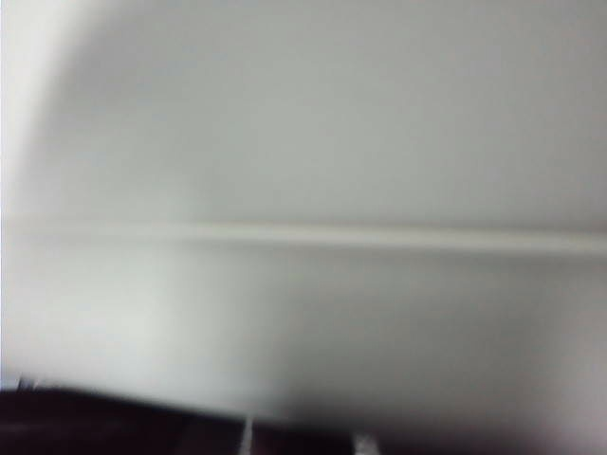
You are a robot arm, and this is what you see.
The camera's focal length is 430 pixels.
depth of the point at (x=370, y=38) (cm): 16
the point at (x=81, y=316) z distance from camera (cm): 17
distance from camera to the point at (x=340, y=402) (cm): 13
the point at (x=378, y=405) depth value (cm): 12
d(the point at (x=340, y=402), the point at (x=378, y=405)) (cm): 1
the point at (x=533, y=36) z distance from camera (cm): 14
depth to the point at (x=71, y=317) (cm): 17
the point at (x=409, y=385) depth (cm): 10
